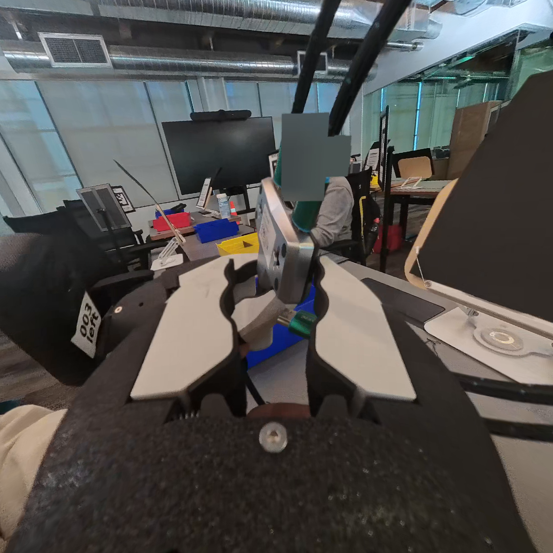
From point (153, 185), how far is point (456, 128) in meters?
6.059

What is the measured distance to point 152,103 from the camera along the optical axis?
4.232 meters

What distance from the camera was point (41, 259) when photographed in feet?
0.382

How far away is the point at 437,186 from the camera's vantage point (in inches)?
93.56

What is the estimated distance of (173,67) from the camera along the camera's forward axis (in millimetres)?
3622

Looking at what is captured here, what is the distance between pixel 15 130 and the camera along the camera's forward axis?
3599 mm

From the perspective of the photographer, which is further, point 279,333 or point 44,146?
point 44,146

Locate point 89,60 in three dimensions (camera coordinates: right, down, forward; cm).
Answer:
(-250.9, -288.7, 310.7)

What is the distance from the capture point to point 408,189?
96.32 inches

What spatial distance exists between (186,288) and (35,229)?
1367 millimetres

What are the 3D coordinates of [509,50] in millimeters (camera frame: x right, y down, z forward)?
(4173, -4055, 4158)

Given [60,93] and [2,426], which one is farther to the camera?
[60,93]

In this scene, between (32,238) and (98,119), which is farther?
(98,119)

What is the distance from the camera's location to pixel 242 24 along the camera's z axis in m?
2.821

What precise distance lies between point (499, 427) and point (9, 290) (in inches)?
10.15

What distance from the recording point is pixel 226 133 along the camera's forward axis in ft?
11.651

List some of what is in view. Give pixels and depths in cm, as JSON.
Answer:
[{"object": "switch", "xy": [284, 254], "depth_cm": 11.6}, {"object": "white tag", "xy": [86, 324], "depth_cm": 15.4}]

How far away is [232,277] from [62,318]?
0.099m
